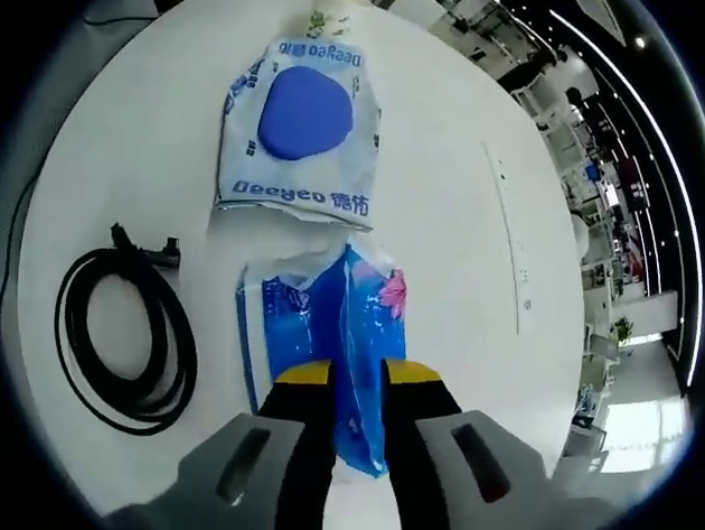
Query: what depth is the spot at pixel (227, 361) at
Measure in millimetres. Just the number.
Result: 118
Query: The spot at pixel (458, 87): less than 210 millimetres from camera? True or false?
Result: false
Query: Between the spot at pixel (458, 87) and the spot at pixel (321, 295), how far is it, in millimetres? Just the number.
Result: 461
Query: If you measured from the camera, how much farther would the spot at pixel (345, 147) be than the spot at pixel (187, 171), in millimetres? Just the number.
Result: 43
